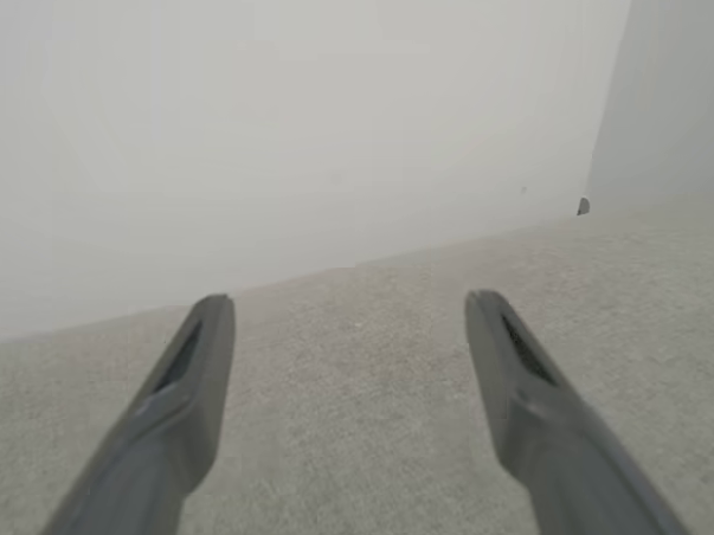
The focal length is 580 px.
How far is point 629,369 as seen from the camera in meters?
0.268

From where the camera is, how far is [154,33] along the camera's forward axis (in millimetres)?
362

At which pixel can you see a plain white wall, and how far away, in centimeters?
(70, 51), 34.4 centimeters

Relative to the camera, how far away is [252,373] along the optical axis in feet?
0.886

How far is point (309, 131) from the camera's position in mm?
451

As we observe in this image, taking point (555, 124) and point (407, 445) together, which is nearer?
point (407, 445)

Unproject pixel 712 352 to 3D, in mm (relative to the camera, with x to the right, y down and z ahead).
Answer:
(169, 40, 280)

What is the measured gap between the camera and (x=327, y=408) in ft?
0.807

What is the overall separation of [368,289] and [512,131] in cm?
30.1

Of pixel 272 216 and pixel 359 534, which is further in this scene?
pixel 272 216

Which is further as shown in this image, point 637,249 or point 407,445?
point 637,249

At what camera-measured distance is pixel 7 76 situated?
1.099 ft

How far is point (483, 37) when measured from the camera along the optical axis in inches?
19.26

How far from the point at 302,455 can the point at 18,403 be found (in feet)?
0.426

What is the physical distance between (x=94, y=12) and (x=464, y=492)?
1.092 ft

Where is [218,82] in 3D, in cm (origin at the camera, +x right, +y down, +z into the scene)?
(-9.7, -13.1, 39.8)

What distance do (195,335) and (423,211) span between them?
46.4 centimetres

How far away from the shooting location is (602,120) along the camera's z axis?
24.30 inches
